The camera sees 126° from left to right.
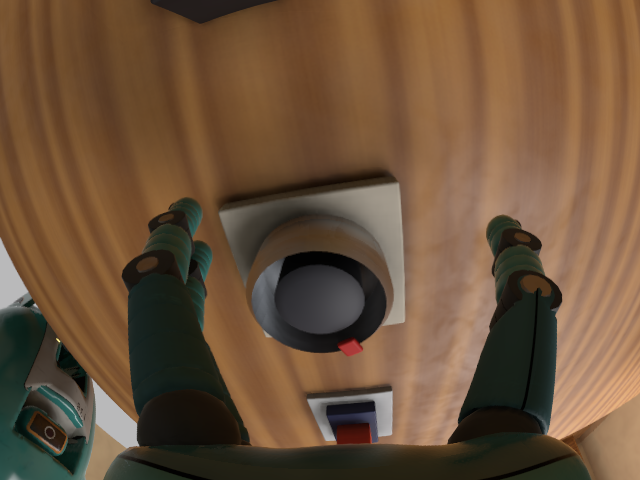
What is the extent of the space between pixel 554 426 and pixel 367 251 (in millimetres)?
647

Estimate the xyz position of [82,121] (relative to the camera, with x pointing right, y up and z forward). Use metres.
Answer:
(-0.177, 0.088, 0.154)

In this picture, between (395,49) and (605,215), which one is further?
(605,215)

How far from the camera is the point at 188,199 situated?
0.121m

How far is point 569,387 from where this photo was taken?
0.987 feet

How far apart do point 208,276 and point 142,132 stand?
11.7 centimetres

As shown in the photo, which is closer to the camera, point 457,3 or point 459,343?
point 457,3

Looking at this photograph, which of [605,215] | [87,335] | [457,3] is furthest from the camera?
[87,335]

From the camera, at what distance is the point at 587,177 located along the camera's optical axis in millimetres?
158

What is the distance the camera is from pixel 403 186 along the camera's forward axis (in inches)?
6.82

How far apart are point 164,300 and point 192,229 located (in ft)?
0.186

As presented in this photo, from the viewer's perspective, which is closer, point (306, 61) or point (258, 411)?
point (306, 61)

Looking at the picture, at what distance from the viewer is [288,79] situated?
0.479 ft

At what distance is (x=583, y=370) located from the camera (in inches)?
11.06

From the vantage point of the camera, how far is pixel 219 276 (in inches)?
8.31

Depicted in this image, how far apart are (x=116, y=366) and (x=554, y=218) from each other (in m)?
0.500

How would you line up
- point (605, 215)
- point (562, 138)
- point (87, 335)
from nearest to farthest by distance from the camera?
1. point (562, 138)
2. point (605, 215)
3. point (87, 335)

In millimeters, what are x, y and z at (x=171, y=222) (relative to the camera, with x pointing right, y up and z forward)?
(-55, 7, 99)

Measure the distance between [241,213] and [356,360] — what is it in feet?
0.556

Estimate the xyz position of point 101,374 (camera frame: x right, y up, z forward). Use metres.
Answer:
(-0.321, -0.197, 0.312)

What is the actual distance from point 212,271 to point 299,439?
0.966ft

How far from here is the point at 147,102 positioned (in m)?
0.151

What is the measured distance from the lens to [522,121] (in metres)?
0.146
